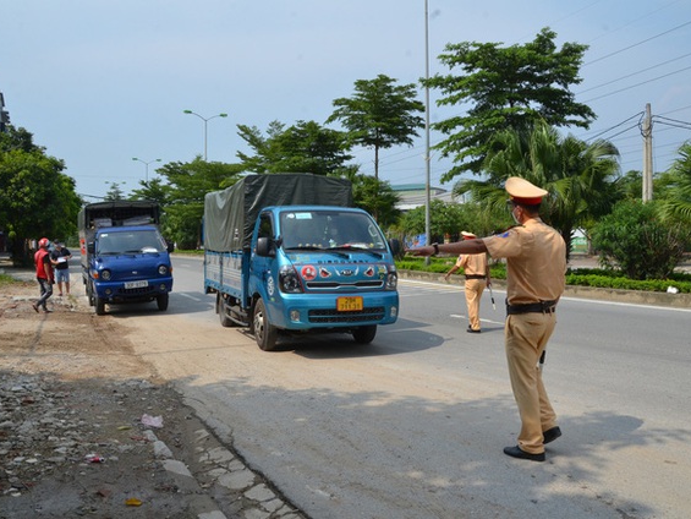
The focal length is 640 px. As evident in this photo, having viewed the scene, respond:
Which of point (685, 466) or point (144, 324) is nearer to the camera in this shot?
point (685, 466)

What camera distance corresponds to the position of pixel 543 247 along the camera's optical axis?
178 inches

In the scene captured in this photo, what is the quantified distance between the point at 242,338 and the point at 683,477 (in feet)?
25.1

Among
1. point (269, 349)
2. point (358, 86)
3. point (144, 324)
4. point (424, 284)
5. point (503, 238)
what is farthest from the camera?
point (358, 86)

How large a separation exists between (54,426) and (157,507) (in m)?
2.04

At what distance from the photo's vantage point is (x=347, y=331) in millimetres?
9283

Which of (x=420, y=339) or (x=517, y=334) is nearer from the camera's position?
(x=517, y=334)

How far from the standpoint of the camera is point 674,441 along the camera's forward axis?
16.5 ft

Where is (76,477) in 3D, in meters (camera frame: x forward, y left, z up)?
(4.30, 1.82, -1.48)

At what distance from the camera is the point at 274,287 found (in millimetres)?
8773

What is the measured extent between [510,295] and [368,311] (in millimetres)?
4240

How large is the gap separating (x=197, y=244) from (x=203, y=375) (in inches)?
2728

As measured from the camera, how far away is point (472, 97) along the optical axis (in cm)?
2716

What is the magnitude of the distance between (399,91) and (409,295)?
61.5ft

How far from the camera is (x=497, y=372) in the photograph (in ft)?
25.2

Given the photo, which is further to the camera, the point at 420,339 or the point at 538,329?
the point at 420,339

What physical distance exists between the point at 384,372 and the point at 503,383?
4.72 ft

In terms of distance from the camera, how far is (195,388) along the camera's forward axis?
7193 millimetres

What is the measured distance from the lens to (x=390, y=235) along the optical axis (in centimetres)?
5592

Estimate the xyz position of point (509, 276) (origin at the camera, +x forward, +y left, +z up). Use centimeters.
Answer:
(464, -118, -12)

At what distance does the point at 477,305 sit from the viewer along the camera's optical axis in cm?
1112

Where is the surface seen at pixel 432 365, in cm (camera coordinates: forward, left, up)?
(821, -111, -135)

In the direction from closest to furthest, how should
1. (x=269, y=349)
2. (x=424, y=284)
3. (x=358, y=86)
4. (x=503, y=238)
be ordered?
(x=503, y=238)
(x=269, y=349)
(x=424, y=284)
(x=358, y=86)
